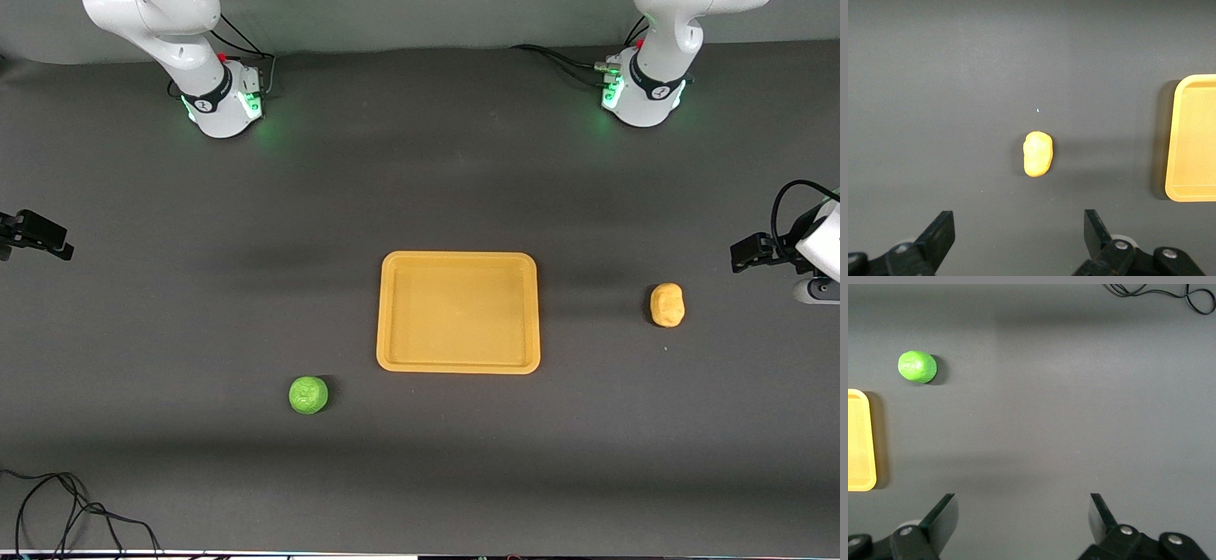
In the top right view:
Prompt: If I'm looking through this camera, how far away is the potato at (1037, 153), in inches? Round it. Just the number.
Response: 17

Prompt: Does the direction the gripper faces take it within 0.4 inches of the potato at (1037, 153)? Reply YES or NO.
Response: NO

